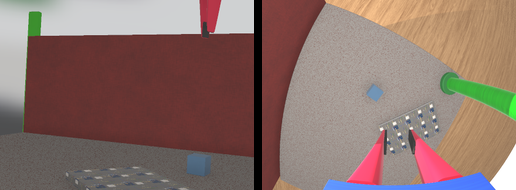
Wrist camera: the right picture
The cube at (x=374, y=92) — how much sideways and how much up or down to line up (centimeters)?
Answer:
Go 5.6cm to the left and 2.5cm up.
How far do I need to slide sideways to line up with the book at (x=414, y=120) (centimeters)?
Answer:
Approximately 8.1cm to the right.
How far forward, along the gripper's axis, is the cube at (x=374, y=92) from the tips of the jaws (centimeters)?
Answer:
Close to 24.7cm.
How far past the fingertips, in the pointing direction, is the book at (x=414, y=120) (centimeters)?
Answer:
The book at (x=414, y=120) is 31.4cm ahead.
